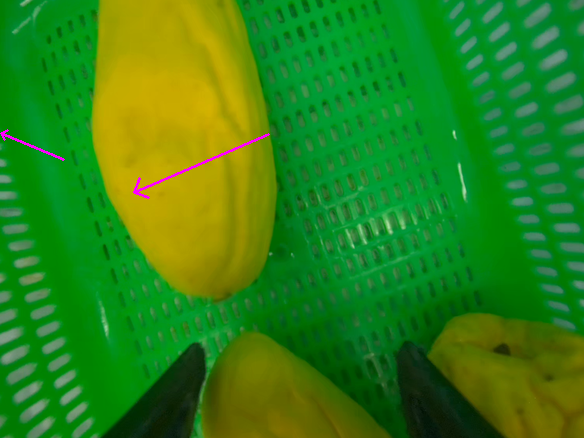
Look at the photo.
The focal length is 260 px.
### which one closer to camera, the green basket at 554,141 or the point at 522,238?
The green basket at 554,141.

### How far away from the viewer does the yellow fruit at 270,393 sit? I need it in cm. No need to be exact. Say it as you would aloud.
Nine centimetres.

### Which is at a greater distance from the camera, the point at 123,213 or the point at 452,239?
The point at 452,239.

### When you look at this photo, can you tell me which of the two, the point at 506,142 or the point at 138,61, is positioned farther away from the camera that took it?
The point at 506,142.

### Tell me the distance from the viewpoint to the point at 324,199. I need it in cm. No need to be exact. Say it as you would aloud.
Thirteen centimetres.

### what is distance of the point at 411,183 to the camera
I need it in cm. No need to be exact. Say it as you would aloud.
Twelve centimetres.

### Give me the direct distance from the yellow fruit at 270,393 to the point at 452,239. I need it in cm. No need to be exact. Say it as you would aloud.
Ten centimetres.

